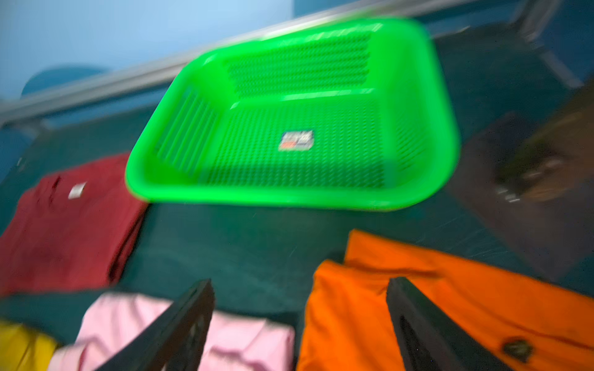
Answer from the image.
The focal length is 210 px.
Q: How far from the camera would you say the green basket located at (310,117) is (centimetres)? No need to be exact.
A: It's roughly 38 cm from the lens.
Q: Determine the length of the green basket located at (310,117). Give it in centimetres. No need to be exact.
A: I'd put the green basket located at (310,117) at 40 cm.
